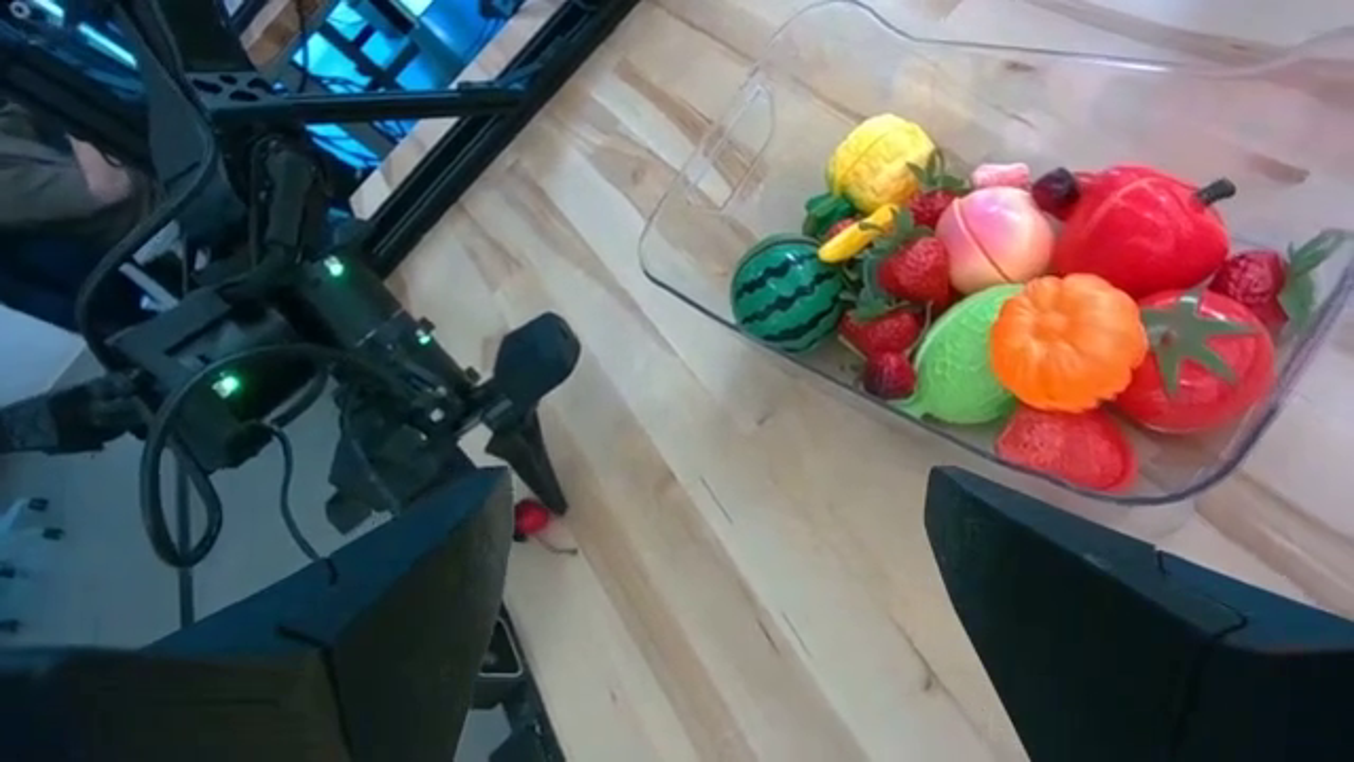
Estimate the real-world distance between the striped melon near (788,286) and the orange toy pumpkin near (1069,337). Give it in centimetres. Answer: Approx. 13.6 centimetres.
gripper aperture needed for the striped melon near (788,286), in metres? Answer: Approx. 0.056 metres.
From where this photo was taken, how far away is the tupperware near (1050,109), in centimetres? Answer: Approx. 37.1 centimetres.
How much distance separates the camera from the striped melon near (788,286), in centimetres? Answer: Approx. 34.7 centimetres.
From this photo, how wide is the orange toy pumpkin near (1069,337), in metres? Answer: Approx. 0.050 metres.
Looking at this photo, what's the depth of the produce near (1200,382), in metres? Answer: Approx. 0.244 metres.
